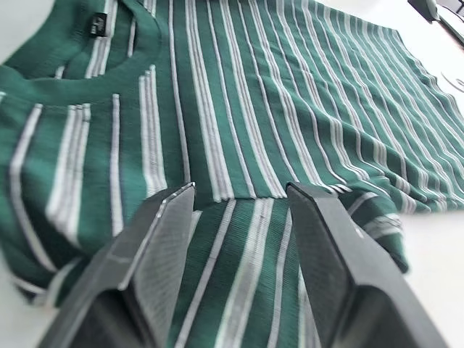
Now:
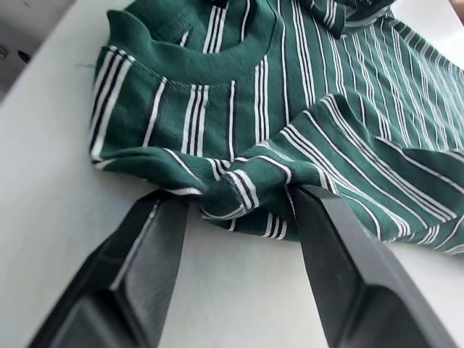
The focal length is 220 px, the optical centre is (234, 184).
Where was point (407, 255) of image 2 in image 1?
hidden
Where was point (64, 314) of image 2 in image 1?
on the gripper
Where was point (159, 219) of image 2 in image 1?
on the gripper
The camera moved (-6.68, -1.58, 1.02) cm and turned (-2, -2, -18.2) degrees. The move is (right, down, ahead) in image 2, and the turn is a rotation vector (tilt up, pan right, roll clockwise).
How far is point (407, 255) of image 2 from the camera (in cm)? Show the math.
Match in image 1: hidden, so can't triangulate
Depth ~ 15.5 cm
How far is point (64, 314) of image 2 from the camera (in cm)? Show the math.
Match in image 1: it moves with the camera, so can't triangulate
Depth ~ 4.5 cm
